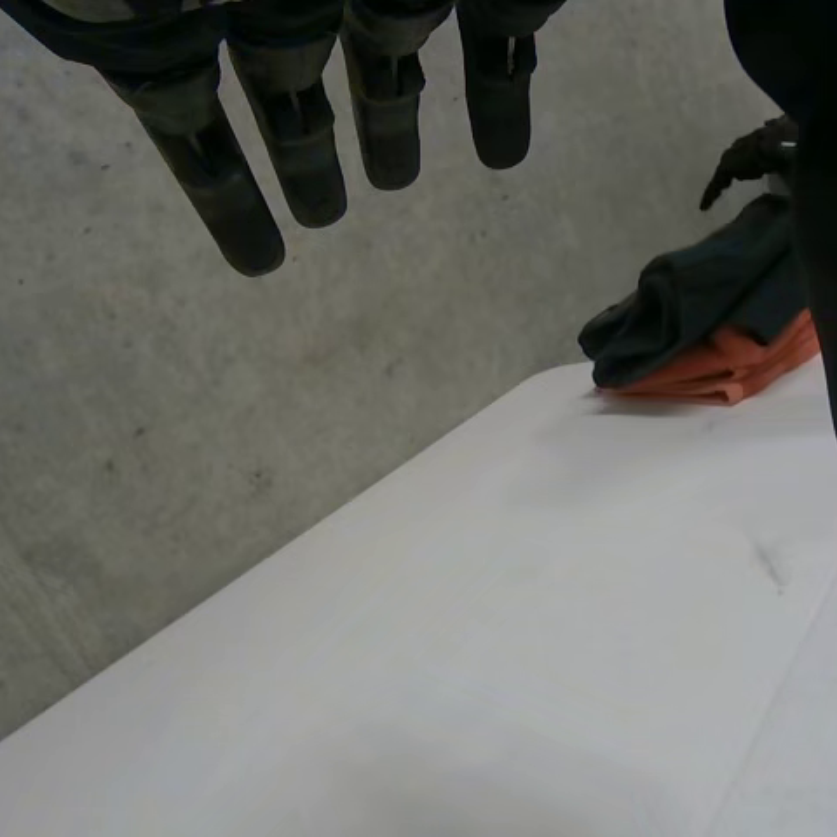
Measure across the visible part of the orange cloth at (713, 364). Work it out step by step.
Real size ≈ 5.9 cm
Edges: (702, 343), (734, 403)
Size in the image = √((734 − 702)² + (403 − 343)²) = 68 px
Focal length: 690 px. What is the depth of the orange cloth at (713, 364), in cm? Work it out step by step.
Distance = focal length × real size ÷ size in the image = 690 × 5.9 ÷ 68 = 59.9 cm
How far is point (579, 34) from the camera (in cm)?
110.9
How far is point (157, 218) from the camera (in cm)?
63.5
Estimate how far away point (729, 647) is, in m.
0.322
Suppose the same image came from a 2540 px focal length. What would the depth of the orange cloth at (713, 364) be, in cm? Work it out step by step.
Distance = focal length × real size ÷ size in the image = 2540 × 5.9 ÷ 68 = 220.4 cm
